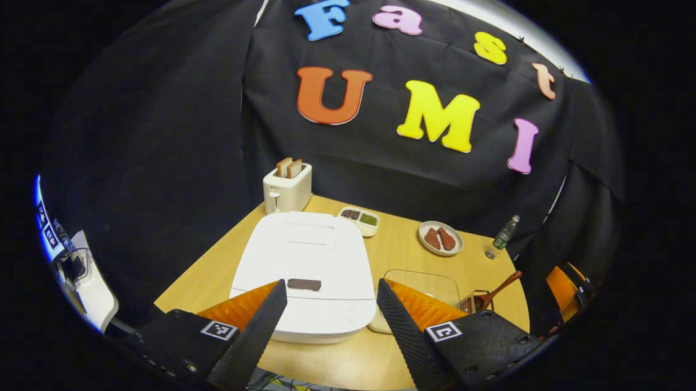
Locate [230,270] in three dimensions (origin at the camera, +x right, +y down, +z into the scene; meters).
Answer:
(-0.299, 0.218, 0.407)

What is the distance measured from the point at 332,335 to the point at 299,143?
2.572ft

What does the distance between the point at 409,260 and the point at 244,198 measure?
0.83 meters

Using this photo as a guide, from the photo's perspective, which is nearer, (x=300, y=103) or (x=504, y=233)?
(x=504, y=233)

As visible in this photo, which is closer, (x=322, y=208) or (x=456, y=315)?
(x=456, y=315)

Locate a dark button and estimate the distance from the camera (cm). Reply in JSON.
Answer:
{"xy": [304, 284], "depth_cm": 25.2}

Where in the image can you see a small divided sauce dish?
(359, 219)

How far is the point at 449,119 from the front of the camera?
0.67m

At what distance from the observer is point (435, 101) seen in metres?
0.65

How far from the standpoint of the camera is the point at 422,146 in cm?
75.1

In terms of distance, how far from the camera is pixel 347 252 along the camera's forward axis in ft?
1.10

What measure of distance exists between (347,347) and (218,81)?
40.02 inches

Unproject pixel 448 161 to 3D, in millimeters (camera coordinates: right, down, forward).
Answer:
(428, -165, 758)

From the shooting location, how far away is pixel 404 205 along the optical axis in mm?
881

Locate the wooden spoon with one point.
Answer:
(501, 285)

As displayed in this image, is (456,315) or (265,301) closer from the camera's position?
(456,315)

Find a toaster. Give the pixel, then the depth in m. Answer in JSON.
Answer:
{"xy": [287, 187], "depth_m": 0.569}

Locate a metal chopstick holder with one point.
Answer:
[472,303]

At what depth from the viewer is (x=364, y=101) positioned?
27.34 inches

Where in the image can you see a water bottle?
[505,232]

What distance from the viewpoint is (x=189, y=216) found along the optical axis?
649 mm

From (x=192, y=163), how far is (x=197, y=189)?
0.13 metres

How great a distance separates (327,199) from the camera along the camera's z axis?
0.82 meters
